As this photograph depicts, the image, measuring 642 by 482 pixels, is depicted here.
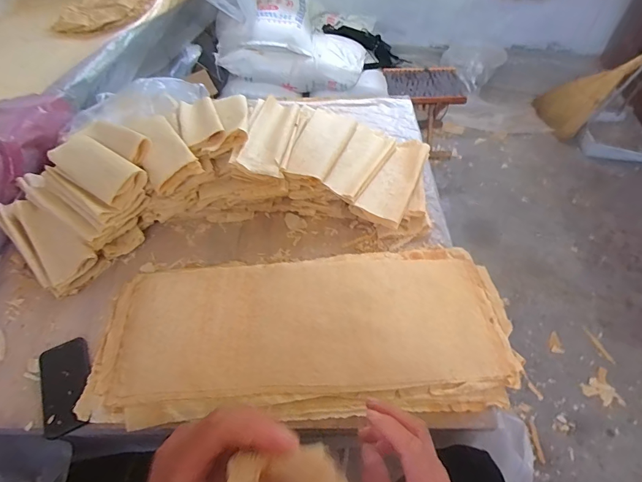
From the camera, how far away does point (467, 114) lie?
2.10m

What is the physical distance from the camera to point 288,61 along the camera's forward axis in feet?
6.37

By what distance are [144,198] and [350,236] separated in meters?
0.47

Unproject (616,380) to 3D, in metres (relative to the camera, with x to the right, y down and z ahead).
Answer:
(0.878, 0.414, 1.177)

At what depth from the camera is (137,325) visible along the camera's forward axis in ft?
2.42

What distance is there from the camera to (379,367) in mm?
666

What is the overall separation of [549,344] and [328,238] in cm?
85.4

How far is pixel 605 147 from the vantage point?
5.970ft

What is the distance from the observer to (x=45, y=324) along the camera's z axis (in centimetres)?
77.2

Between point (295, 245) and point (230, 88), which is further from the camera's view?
point (230, 88)

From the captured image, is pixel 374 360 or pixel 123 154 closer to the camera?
pixel 374 360

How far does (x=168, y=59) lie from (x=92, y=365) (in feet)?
5.12

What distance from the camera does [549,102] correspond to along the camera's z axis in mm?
2001

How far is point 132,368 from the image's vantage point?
68.9 cm

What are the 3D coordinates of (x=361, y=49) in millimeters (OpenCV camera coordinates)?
(209, -987, 2021)

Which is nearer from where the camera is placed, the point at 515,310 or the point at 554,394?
the point at 554,394

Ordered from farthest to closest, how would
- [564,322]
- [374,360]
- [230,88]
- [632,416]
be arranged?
[230,88]
[564,322]
[632,416]
[374,360]

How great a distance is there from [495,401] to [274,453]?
1.859 feet

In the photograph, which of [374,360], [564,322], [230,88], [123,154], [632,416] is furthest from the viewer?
[230,88]

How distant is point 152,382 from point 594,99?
2138 mm

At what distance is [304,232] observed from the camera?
906mm

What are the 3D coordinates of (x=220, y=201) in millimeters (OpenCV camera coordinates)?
(-236, -92, 908)

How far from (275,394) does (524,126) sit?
1.95 meters
